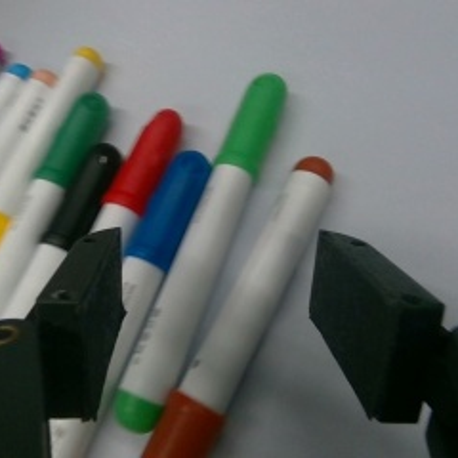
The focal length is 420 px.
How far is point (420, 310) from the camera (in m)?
0.067
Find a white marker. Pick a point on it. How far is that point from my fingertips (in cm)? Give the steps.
Where the fingertips would meet: at (210, 253), depth ≈ 11.2 cm
White marker: at (189, 424), depth ≈ 11.5 cm
Ahead = object depth − fingertip depth = 11.5 − 11.2 = 0.3 cm
Right of the fingertips ≈ -0.5 cm
Down from the fingertips ≈ 4.8 cm
Straight-line distance = √(ahead² + right² + down²) = √(0.3² + (-0.5)² + 4.8²) = 4.8 cm
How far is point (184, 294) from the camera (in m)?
0.134
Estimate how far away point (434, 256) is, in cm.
13.7
